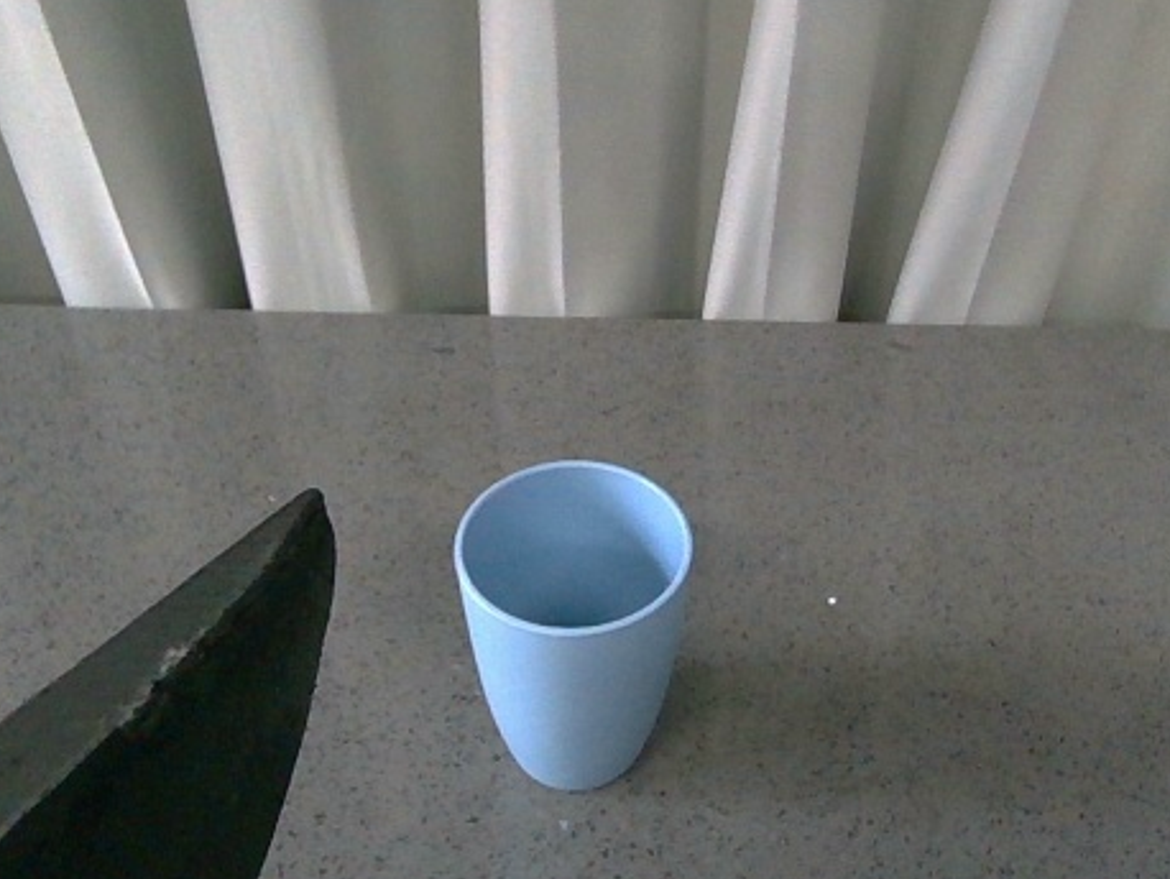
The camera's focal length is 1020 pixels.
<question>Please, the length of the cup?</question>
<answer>11.9 cm.</answer>
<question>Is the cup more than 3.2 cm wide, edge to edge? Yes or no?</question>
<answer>Yes.</answer>
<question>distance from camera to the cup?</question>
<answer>38.8 cm.</answer>
